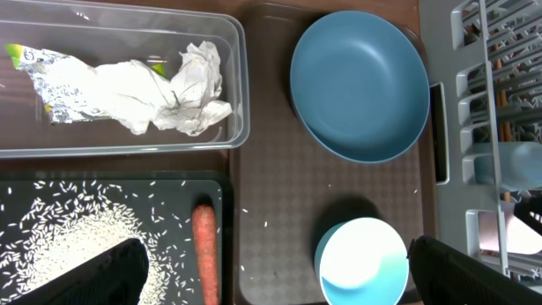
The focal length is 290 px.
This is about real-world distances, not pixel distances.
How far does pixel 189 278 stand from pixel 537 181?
1.445 feet

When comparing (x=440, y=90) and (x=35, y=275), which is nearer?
(x=35, y=275)

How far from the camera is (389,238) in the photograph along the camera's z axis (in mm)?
362

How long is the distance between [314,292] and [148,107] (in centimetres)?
30.7

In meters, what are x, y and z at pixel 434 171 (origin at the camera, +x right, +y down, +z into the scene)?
(0.250, 0.029, 0.433)

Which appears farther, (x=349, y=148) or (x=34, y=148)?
(x=349, y=148)

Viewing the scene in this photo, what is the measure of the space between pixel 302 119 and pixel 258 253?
0.177 metres

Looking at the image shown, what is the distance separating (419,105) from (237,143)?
27.1 centimetres

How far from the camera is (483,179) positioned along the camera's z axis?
0.374 metres

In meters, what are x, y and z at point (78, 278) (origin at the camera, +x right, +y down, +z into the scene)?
(-0.045, 0.030, 0.067)

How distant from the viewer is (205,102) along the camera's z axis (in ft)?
1.050

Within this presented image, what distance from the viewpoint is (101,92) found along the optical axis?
0.305m

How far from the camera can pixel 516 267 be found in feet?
1.178

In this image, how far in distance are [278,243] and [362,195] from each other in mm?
139

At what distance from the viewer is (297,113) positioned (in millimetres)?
360

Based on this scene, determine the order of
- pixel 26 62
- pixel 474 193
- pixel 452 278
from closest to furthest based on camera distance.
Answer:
pixel 452 278
pixel 26 62
pixel 474 193

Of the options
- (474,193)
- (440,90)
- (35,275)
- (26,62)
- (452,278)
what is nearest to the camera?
(452,278)

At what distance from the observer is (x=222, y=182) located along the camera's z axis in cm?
35.5

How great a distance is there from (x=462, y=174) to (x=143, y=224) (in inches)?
16.64

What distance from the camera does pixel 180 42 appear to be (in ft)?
1.032

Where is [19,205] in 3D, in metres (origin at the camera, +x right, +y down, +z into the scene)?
(-0.264, 0.056, 0.302)

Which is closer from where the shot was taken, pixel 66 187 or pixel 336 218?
pixel 66 187

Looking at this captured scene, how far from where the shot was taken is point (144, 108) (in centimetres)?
31.7
